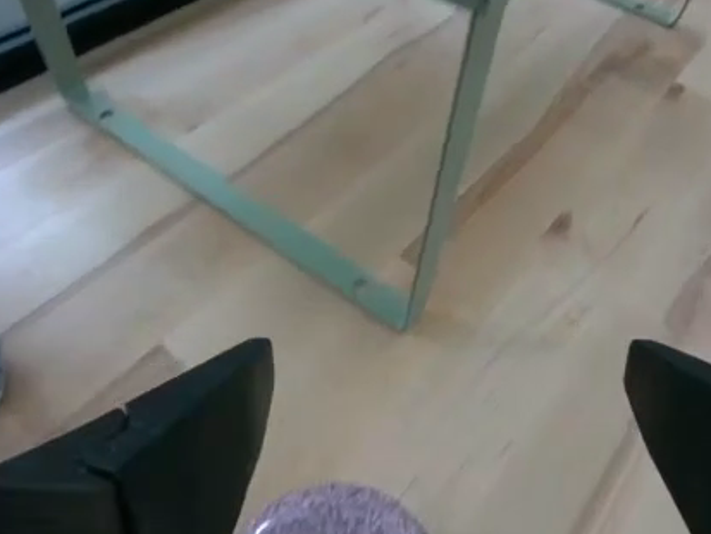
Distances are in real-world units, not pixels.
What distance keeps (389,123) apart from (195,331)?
0.529 feet

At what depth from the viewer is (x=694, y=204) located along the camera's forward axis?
0.983 feet

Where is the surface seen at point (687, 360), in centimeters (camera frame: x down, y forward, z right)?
(1.6, 8.9, 5.6)

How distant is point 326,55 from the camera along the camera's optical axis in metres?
0.35

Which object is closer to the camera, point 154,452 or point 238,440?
point 154,452

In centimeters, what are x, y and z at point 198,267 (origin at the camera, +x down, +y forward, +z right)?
(0.0, 25.6, -6.9)

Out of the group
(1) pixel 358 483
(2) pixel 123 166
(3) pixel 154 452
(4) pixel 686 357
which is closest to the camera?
(3) pixel 154 452

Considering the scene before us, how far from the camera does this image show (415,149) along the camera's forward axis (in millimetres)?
309

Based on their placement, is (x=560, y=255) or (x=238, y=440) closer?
(x=238, y=440)

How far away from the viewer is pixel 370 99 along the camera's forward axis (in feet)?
1.08

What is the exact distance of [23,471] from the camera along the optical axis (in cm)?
6.2

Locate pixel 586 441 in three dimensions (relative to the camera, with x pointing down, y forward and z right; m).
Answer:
(0.071, 0.219, 0.094)

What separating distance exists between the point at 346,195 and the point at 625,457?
175 millimetres

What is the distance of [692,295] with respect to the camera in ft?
0.86

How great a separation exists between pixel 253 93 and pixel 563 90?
19.5 centimetres

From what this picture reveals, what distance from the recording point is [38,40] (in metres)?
0.28

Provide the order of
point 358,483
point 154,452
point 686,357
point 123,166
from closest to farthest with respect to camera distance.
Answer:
point 154,452 < point 686,357 < point 358,483 < point 123,166

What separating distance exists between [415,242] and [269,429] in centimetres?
11.2

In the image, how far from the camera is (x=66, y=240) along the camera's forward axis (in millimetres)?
260

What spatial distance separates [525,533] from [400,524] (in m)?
0.06

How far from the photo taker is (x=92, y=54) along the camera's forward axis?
0.34m

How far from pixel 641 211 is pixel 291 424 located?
21.6 cm

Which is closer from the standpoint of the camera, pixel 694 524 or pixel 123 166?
pixel 694 524
